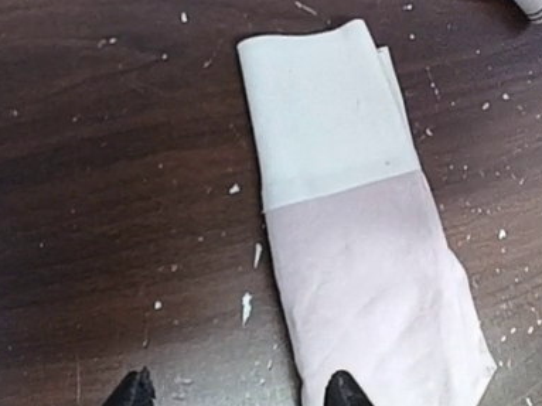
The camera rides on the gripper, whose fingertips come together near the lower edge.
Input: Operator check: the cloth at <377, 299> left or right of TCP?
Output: Right.
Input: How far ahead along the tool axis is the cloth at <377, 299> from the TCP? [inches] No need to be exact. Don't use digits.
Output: Three inches.
